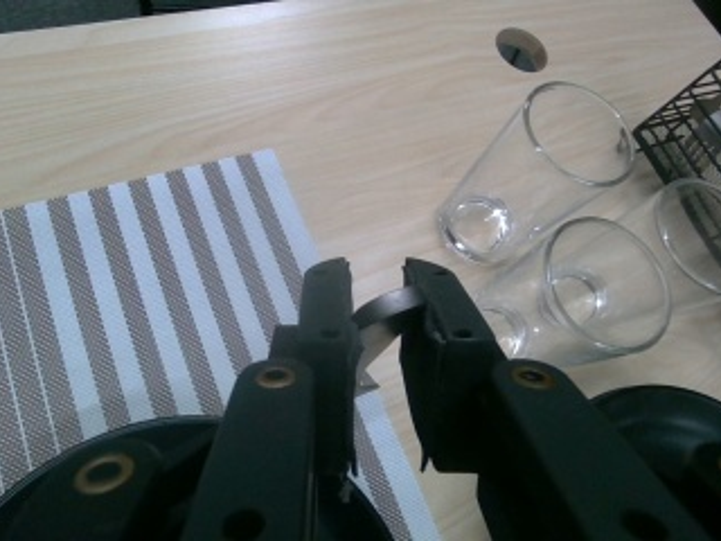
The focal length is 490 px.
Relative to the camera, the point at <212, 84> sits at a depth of 330 mm.
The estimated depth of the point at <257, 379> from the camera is 72 mm.
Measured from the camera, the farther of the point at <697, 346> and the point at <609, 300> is the point at <697, 346>.
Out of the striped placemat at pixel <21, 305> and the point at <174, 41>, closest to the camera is the striped placemat at pixel <21, 305>.
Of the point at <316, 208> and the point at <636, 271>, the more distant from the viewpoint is the point at <316, 208>.
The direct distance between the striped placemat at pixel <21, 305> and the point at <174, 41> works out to 207 mm.
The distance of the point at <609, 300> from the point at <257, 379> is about 232 mm.
